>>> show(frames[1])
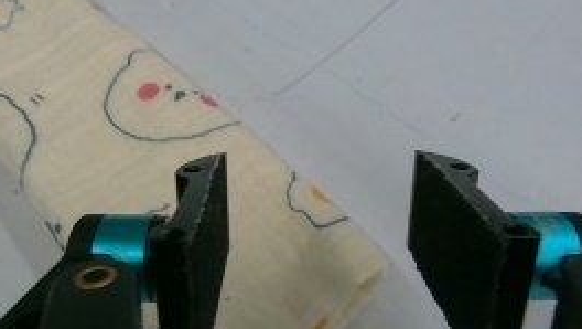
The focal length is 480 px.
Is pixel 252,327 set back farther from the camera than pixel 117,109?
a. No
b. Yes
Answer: a. No
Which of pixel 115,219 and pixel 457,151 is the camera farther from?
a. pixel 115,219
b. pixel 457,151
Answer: b. pixel 457,151
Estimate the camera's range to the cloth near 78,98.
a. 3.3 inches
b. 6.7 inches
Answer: b. 6.7 inches
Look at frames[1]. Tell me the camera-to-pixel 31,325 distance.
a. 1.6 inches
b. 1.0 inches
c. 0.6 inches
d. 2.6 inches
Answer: d. 2.6 inches
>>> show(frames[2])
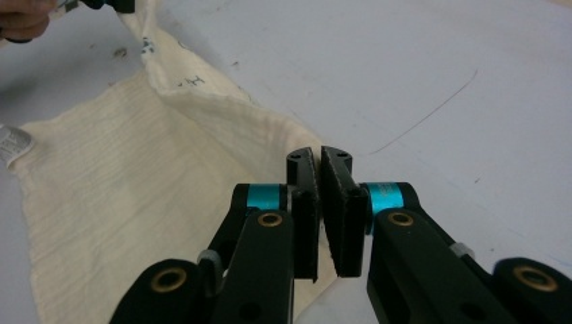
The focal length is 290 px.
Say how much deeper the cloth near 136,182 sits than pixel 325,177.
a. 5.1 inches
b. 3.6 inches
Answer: a. 5.1 inches
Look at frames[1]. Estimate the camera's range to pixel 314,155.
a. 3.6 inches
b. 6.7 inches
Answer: b. 6.7 inches
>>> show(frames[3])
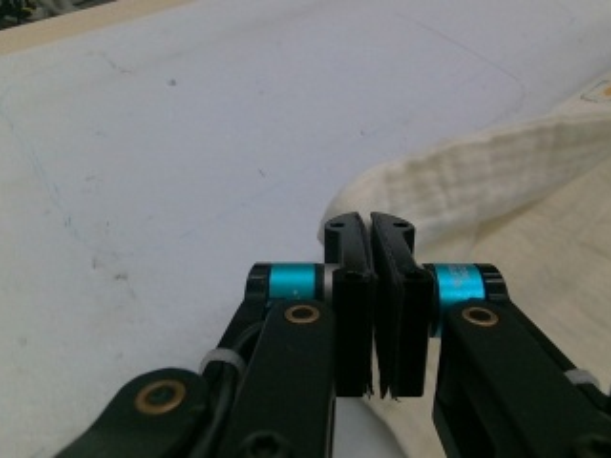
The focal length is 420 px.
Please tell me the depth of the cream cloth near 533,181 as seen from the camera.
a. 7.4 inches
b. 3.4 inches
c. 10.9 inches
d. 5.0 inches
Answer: a. 7.4 inches
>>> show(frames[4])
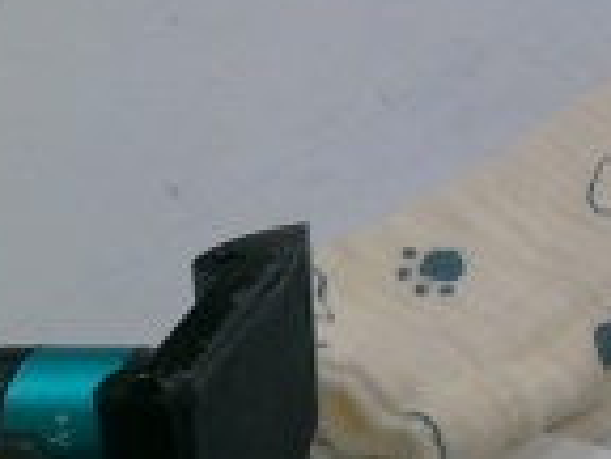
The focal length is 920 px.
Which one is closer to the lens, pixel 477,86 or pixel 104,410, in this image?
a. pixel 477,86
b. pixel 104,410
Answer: b. pixel 104,410
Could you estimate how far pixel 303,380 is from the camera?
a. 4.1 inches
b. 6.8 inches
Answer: a. 4.1 inches
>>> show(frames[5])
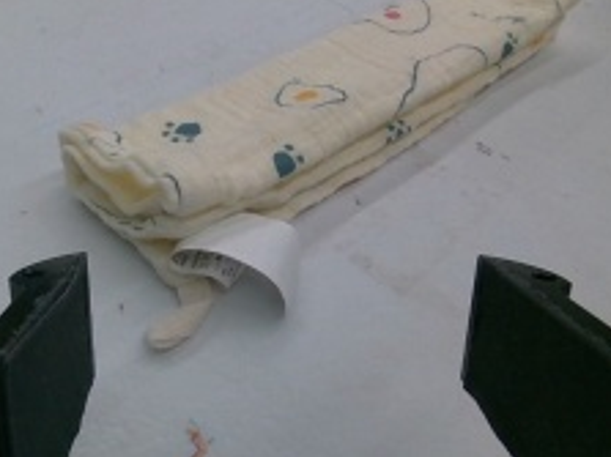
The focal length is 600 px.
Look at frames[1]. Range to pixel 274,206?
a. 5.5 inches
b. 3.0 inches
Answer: a. 5.5 inches
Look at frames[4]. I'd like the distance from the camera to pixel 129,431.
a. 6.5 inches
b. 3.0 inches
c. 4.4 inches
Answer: b. 3.0 inches
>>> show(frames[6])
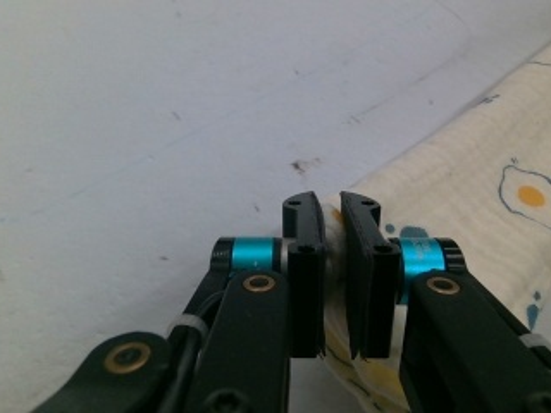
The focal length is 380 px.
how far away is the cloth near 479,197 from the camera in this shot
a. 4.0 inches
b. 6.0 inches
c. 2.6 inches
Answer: b. 6.0 inches
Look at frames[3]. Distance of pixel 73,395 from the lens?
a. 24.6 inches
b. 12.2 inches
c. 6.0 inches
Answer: c. 6.0 inches
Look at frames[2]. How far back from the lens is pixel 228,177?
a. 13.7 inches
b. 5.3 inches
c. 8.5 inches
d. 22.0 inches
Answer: c. 8.5 inches
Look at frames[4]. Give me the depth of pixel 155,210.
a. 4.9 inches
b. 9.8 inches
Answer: b. 9.8 inches
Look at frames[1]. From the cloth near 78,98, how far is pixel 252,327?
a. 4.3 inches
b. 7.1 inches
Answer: a. 4.3 inches
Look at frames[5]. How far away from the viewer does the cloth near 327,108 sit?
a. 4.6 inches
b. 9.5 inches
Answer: b. 9.5 inches
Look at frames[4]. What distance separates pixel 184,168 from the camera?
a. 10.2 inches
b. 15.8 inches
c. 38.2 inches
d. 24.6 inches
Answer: a. 10.2 inches
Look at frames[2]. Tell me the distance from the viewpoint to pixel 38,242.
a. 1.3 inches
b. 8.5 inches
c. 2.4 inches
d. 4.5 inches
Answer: b. 8.5 inches
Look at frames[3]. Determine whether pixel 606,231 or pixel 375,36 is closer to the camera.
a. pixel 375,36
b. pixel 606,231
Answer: b. pixel 606,231
